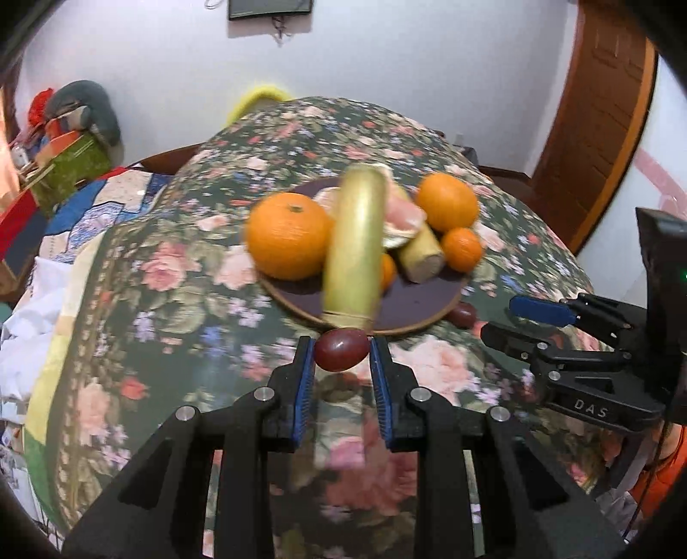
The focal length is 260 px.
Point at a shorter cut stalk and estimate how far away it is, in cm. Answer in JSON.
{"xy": [420, 254], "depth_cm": 19.7}
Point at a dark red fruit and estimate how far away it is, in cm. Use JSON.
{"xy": [342, 349], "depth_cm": 11.4}
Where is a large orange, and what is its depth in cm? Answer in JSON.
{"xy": [288, 235], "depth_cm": 16.4}
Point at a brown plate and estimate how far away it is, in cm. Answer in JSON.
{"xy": [411, 301], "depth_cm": 20.3}
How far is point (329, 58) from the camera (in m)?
1.00
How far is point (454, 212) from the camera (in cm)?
20.7
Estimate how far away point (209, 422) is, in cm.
6.7
